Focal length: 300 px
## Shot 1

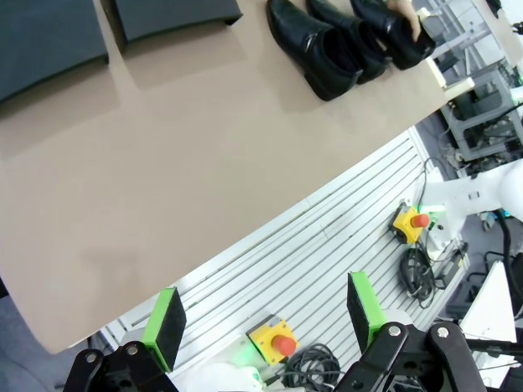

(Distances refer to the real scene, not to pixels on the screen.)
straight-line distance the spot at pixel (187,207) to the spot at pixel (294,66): 14.3 inches.
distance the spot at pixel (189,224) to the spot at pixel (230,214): 2.7 inches.
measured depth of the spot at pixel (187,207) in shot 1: 18.0 inches.
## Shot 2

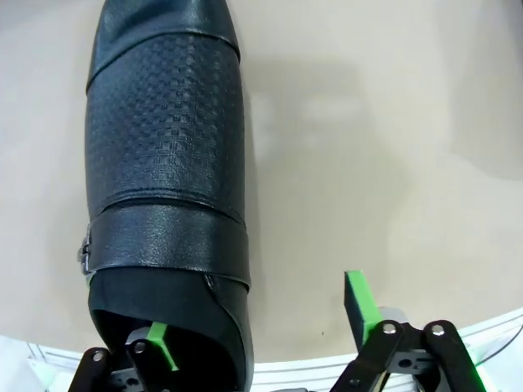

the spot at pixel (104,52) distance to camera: 5.0 inches.
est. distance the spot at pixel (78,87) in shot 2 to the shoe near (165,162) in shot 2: 4.5 inches.
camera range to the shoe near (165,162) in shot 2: 4.3 inches.
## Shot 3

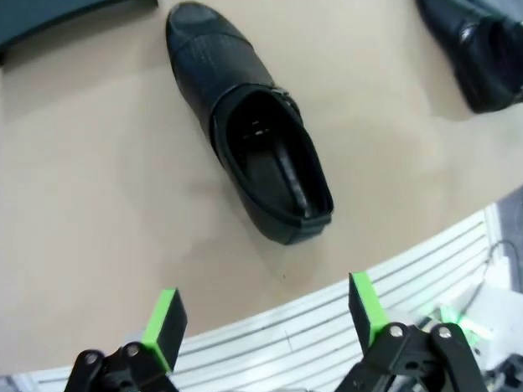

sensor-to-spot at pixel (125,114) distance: 11.3 inches.
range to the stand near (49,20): 8.4 inches.
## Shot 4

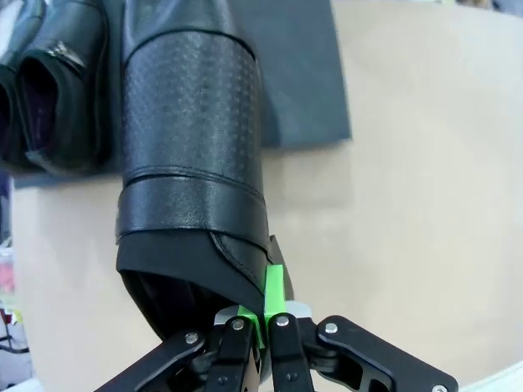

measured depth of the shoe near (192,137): 4.5 inches.
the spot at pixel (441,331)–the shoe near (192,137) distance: 15.4 inches.
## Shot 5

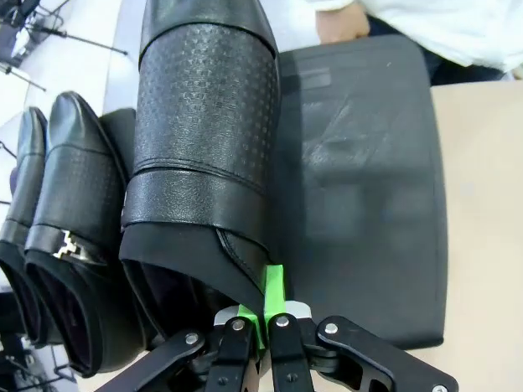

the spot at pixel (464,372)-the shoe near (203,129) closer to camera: The shoe near (203,129).
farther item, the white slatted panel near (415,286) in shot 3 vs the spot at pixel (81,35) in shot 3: The white slatted panel near (415,286) in shot 3.
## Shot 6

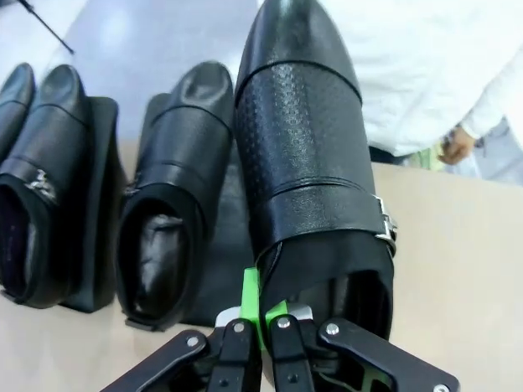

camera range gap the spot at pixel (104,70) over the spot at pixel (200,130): 48.0 inches.
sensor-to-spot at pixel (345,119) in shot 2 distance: 6.8 inches.
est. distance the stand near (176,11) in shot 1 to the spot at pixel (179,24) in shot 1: 0.9 inches.
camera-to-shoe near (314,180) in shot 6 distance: 4.8 inches.
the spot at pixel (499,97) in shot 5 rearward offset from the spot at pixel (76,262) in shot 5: 2.2 inches.
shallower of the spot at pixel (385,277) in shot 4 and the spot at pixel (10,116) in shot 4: The spot at pixel (10,116) in shot 4.
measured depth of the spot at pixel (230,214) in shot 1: 19.1 inches.
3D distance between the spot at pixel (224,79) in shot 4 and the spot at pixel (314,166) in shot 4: 10.2 inches.
